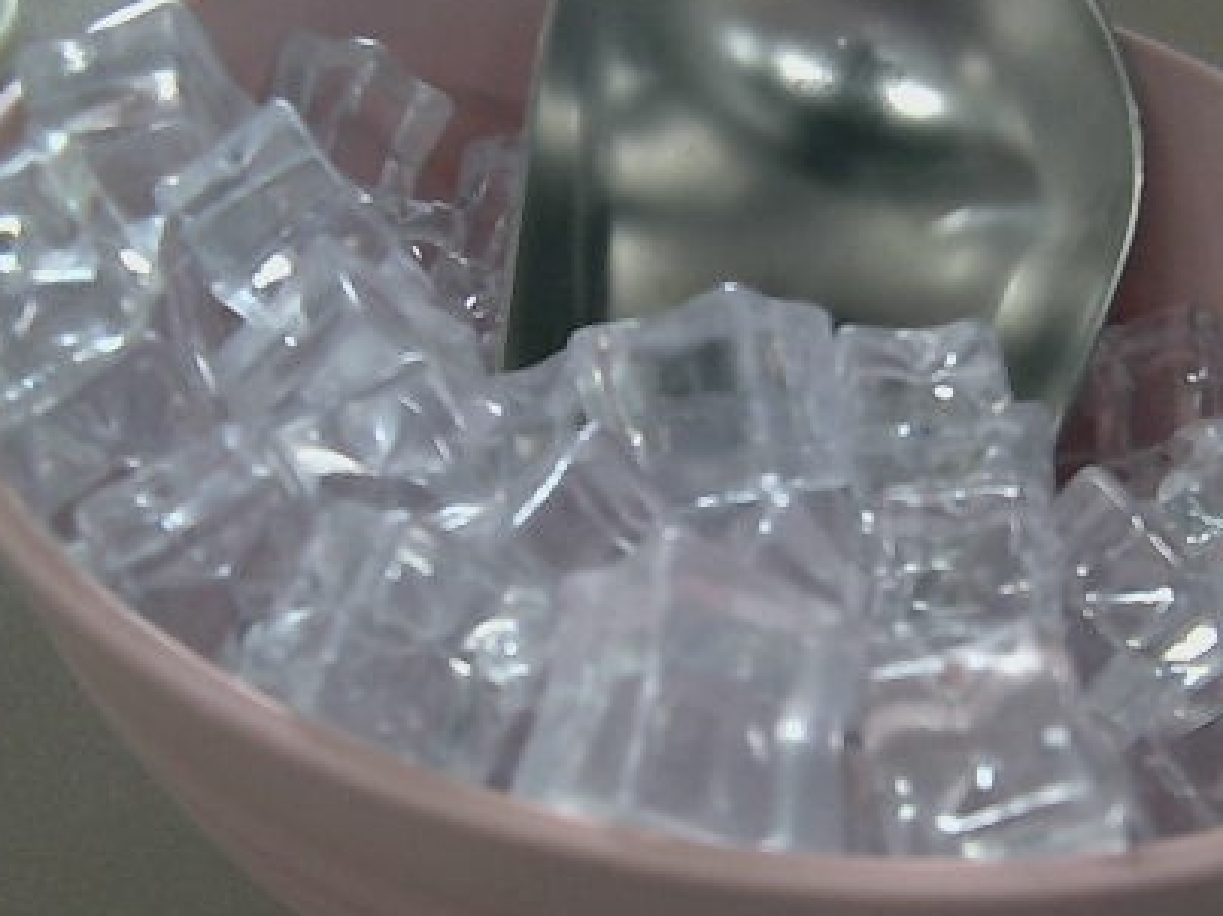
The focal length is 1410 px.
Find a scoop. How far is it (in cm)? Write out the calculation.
Pixel: (836, 80)
Endpoints: (540, 59), (1135, 112)
Apparent size = sqrt((1135 - 540)**2 + (112 - 59)**2) = 597 px
Physical size ~ 9.3 cm
Depth = focal length * physical size / apparent size = 1410 * 9.3 / 597 = 22.0 cm
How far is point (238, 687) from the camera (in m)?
0.121
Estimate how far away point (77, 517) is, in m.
0.142
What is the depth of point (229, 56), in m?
0.200
